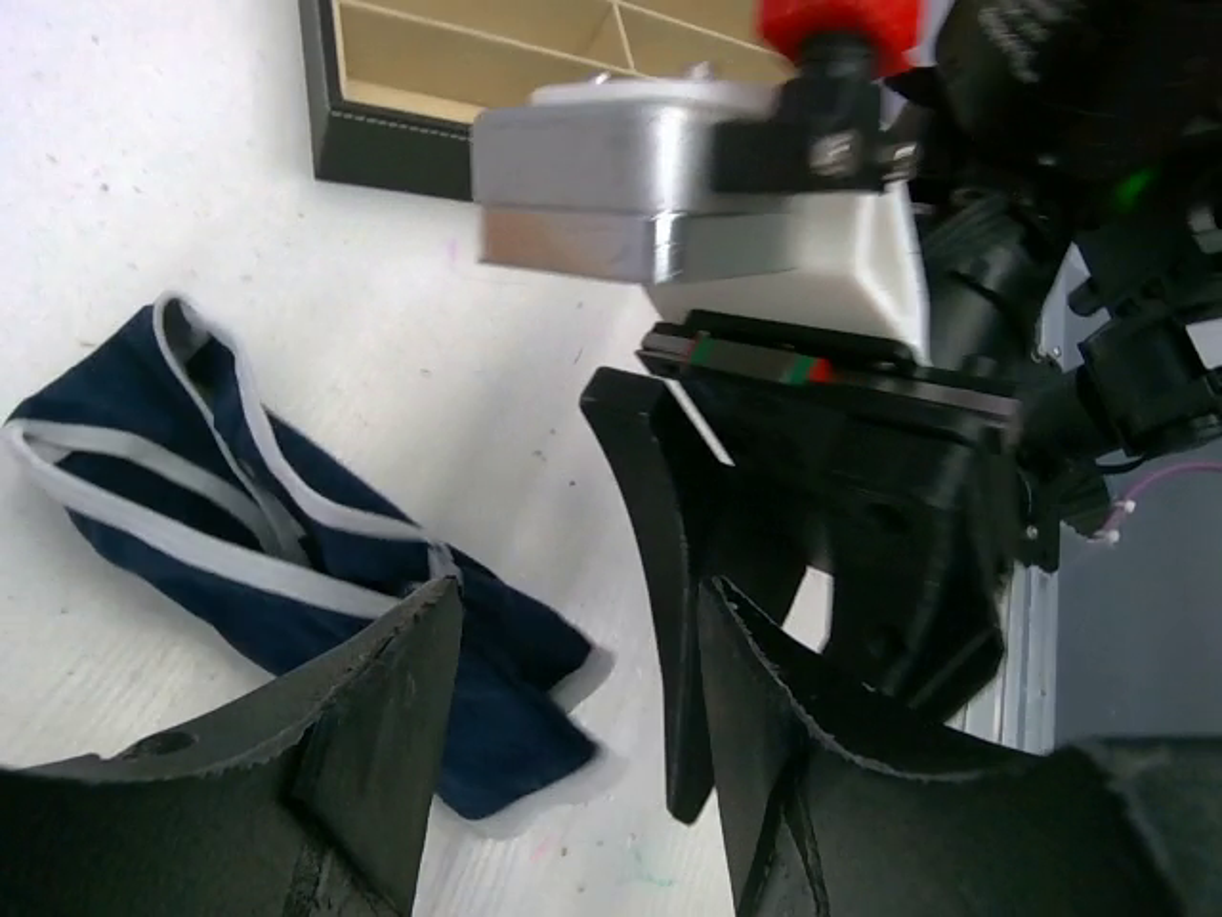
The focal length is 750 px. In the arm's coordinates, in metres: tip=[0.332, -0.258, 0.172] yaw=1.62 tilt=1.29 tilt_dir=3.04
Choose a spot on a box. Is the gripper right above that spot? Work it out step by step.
Box: pixel (401, 71)
Going straight down, the gripper lands at: (394, 682)
Gap right in the picture ≈ -0.034 m
Gap up in the picture ≈ 0.299 m
Picture right, in the arm's axes = (cos(yaw), sin(yaw)) = (cos(1.62), sin(1.62)) = (-0.049, 0.999)
Picture up, in the arm's axes = (-sin(yaw), cos(yaw)) = (-0.999, -0.049)
Move = gap right × picture right + gap up × picture up = -0.034 × (-0.049, 0.999) + 0.299 × (-0.999, -0.049) = (-0.297, -0.049) m
Target = tip + move = (0.332, -0.258) + (-0.297, -0.049) = (0.035, -0.307) m
Distance to move = √((-0.297)² + (-0.049)²) = 0.301 m
Lined up (within 0.02 m)? 0.301 ≥ 0.02, so no
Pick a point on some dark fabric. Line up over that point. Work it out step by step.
Dark fabric: pixel (510, 744)
Going straight down, the gripper lands at: (394, 682)
Gap right in the picture ≈ 0.038 m
Gap up in the picture ≈ -0.023 m
Picture right, in the arm's axes = (cos(yaw), sin(yaw)) = (cos(1.62), sin(1.62)) = (-0.049, 0.999)
Picture up, in the arm's axes = (-sin(yaw), cos(yaw)) = (-0.999, -0.049)
Move = gap right × picture right + gap up × picture up = 0.038 × (-0.049, 0.999) + (-0.023) × (-0.999, -0.049) = (0.021, 0.039) m
Target = tip + move = (0.332, -0.258) + (0.021, 0.039) = (0.353, -0.219) m
Distance to move = √(0.021² + 0.039²) = 0.044 m
Lined up to begin with (within 0.02 m)? 0.044 ≥ 0.02, so no
